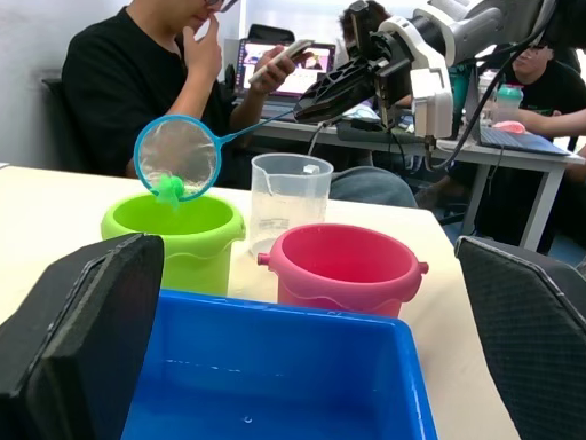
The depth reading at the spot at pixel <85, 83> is 81.2 centimeters.
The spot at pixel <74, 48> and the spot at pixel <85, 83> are 6.9 centimeters apart.
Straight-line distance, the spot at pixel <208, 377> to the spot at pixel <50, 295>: 25.2 centimeters.
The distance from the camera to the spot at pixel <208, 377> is 29.8 centimeters.
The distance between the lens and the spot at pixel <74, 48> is 81.8 centimeters.
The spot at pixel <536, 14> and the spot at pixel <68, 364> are 42.4 centimeters apart.
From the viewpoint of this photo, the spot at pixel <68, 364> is 5.6 centimeters away.
